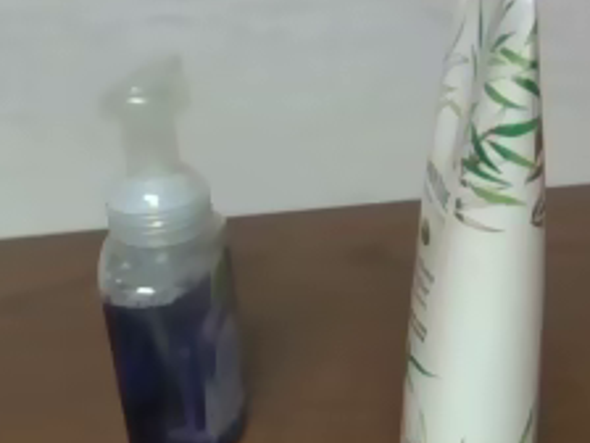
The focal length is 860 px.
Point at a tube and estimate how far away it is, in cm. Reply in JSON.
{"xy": [475, 262], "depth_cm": 26.1}
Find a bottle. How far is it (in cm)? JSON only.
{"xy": [172, 315], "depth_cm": 33.1}
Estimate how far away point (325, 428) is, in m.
0.397
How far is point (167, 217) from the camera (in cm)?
32.3
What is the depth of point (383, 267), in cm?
52.4
